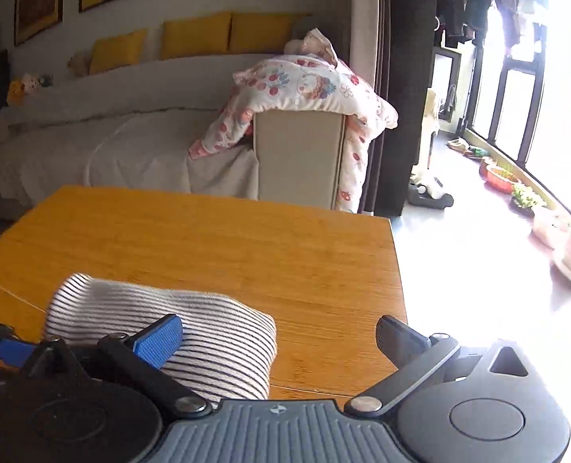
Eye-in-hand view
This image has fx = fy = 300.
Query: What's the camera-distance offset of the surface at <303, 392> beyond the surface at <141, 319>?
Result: ~5.4 cm.
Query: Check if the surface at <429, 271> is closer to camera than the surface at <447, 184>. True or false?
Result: True.
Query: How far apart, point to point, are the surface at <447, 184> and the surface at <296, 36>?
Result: ~150.3 cm.
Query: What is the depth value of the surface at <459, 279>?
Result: ~111.7 cm.
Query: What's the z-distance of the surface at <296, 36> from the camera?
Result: ~111.3 cm.
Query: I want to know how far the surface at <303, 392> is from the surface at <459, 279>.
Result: ~118.7 cm.
